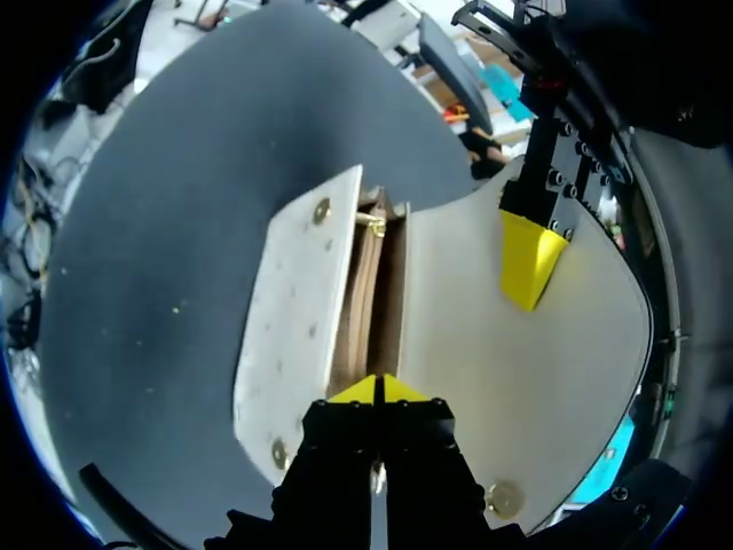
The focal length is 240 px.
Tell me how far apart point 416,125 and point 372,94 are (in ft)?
0.436

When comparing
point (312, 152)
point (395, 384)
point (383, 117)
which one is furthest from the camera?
point (383, 117)

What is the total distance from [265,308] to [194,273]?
7.4 cm

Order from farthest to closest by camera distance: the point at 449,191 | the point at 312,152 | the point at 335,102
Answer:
the point at 449,191 → the point at 335,102 → the point at 312,152

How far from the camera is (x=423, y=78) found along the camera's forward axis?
158.3 cm

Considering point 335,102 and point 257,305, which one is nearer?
point 257,305

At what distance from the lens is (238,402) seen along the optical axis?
16.8cm

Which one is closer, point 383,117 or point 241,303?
point 241,303

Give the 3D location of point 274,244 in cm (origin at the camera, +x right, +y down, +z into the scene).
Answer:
(-8.9, -3.4, 19.2)

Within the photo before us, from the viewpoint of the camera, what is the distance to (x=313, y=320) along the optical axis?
0.132 metres

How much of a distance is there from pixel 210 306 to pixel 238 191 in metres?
0.110

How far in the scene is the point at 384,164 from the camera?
0.351 m

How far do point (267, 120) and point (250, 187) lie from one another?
3.61 inches

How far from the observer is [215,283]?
0.177 m

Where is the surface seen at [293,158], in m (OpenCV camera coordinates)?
(-0.096, -0.143, 0.237)

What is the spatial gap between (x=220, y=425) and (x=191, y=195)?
210mm

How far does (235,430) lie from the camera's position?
0.168m

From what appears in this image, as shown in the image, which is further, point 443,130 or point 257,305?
point 443,130

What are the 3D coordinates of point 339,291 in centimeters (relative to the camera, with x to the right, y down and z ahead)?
(-2.1, 0.4, 12.9)

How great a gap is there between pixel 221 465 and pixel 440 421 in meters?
0.229

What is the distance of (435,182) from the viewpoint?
467 millimetres

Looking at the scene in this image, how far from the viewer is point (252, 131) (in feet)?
0.650

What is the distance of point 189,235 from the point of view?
159 mm
